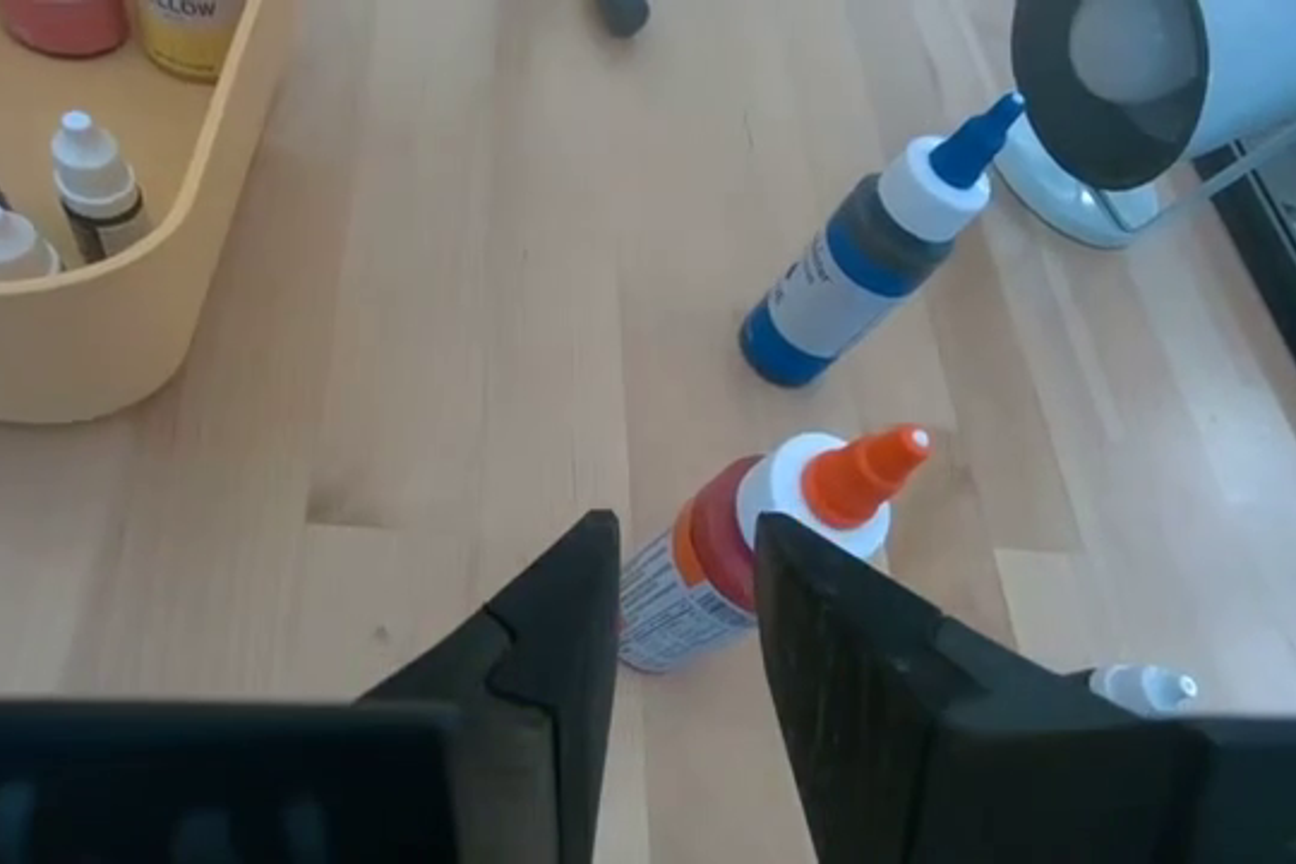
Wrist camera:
In the camera's view, which way would the blue bottle at (884, 241) need to slide to line up with the smaller bottle at (10, 253): right or left? -> left
Camera's view: is leftward or rightward the way to push the smaller bottle at (10, 253) so it ends up touching the blue bottle at (884, 241)? -> rightward
